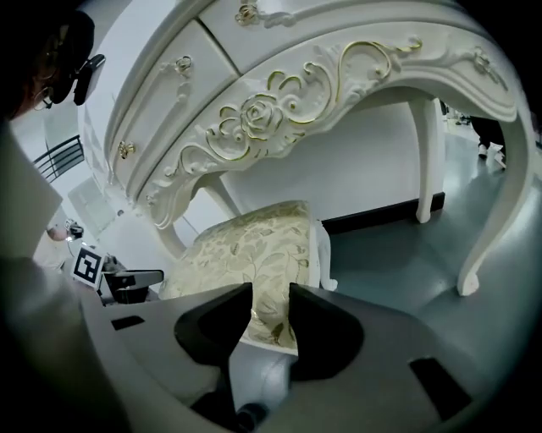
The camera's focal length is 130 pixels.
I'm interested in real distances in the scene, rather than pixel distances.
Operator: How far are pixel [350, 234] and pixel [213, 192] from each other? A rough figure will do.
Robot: 690 mm
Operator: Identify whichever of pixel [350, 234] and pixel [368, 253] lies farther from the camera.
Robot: Pixel [350, 234]
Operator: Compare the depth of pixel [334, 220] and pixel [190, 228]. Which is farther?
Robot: Pixel [190, 228]
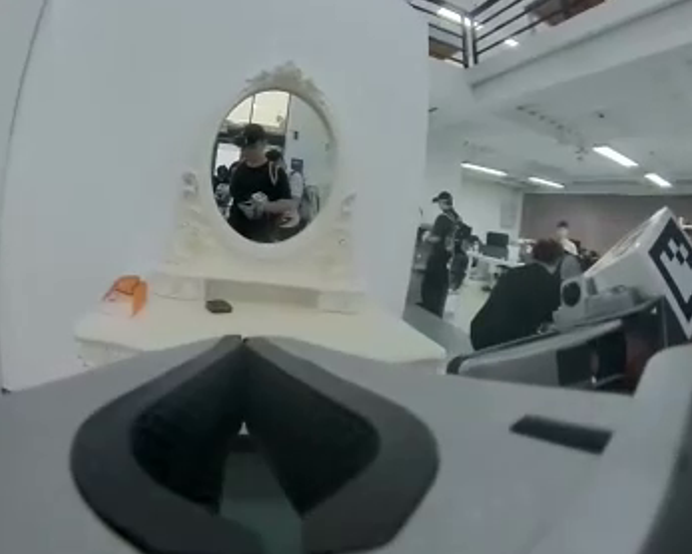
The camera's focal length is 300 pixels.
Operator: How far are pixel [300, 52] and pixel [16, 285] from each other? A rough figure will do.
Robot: 1468 mm
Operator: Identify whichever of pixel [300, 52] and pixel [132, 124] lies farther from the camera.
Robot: Pixel [300, 52]
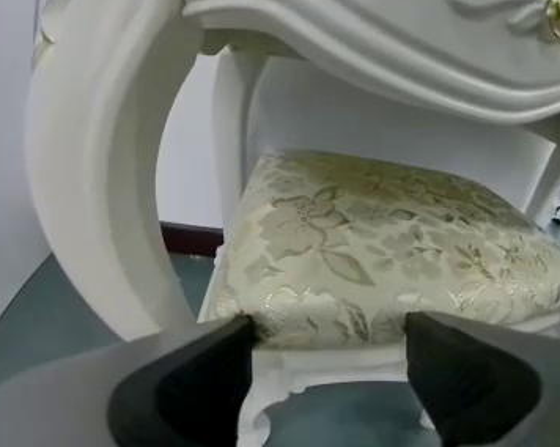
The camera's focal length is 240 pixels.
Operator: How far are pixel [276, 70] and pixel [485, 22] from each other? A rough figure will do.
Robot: 473 mm
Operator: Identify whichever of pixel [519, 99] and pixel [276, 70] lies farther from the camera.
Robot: Pixel [276, 70]
